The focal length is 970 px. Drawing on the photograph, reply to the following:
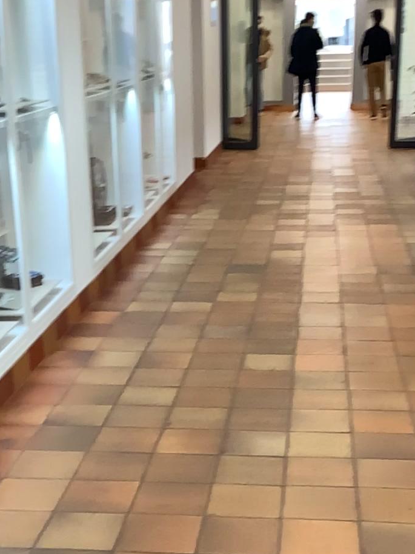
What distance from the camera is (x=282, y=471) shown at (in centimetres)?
340

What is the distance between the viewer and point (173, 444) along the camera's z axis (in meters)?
3.66

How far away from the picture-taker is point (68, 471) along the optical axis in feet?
11.3

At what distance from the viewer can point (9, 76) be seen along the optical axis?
488 cm

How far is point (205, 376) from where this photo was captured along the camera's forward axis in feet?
14.5

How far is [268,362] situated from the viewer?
4.57 m
